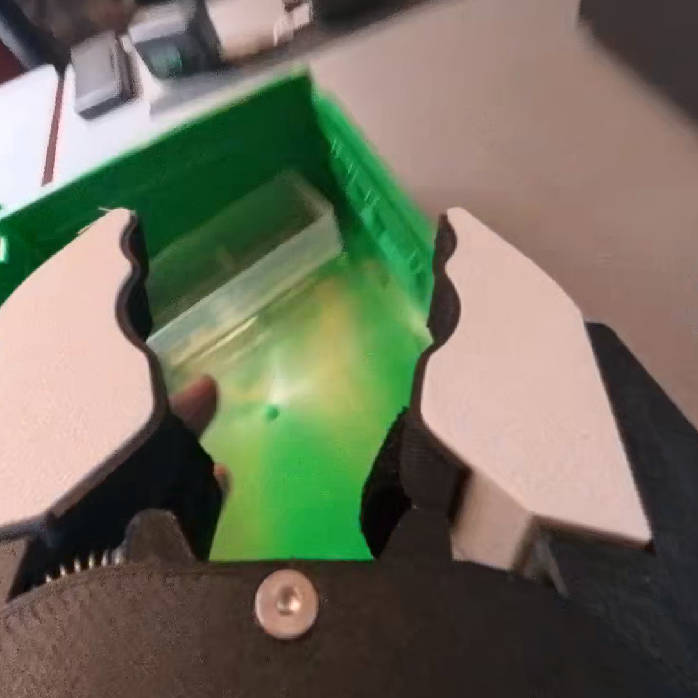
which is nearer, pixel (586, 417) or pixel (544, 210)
pixel (586, 417)

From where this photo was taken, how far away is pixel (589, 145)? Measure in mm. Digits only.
330

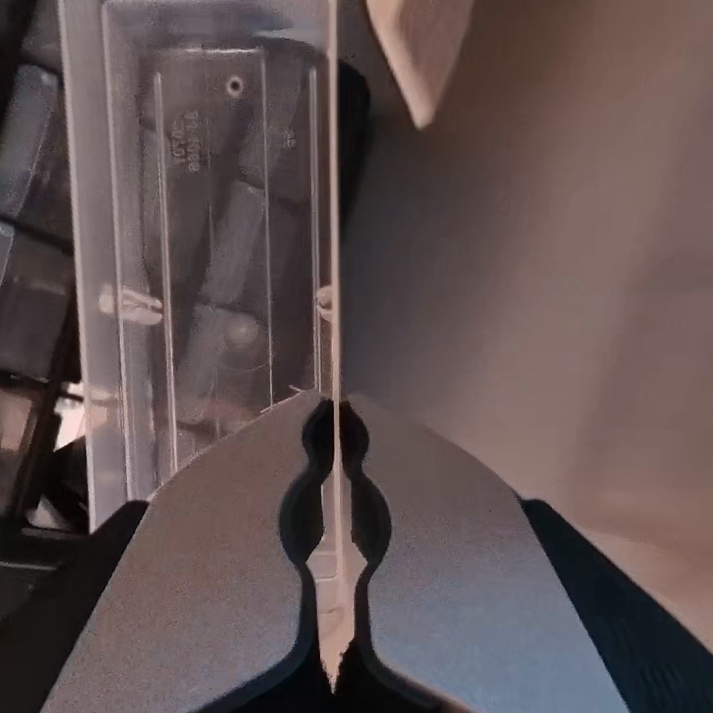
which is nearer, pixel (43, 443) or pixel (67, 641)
pixel (67, 641)

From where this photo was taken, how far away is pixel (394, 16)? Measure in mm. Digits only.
106

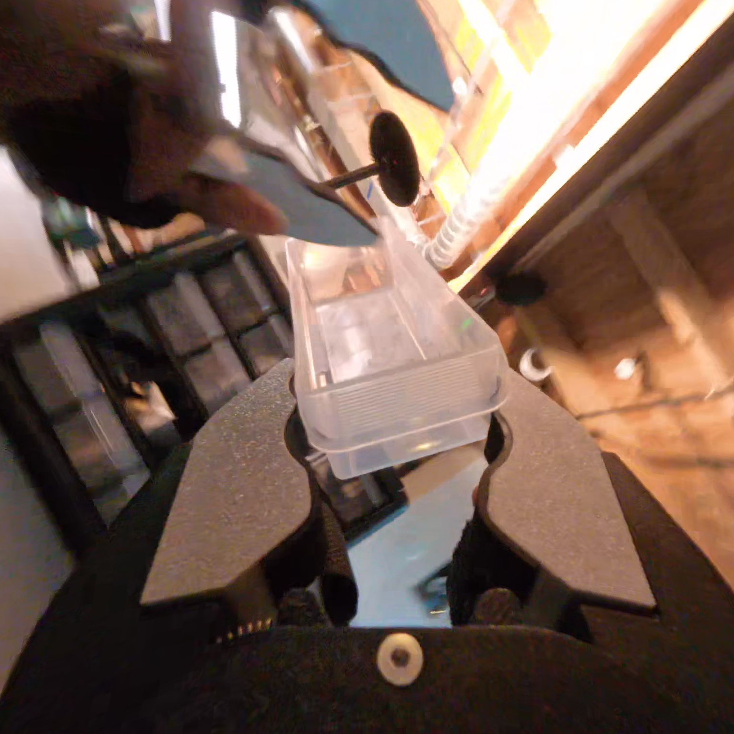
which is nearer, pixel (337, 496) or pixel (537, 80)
pixel (337, 496)

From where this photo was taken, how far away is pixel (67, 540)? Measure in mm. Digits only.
272

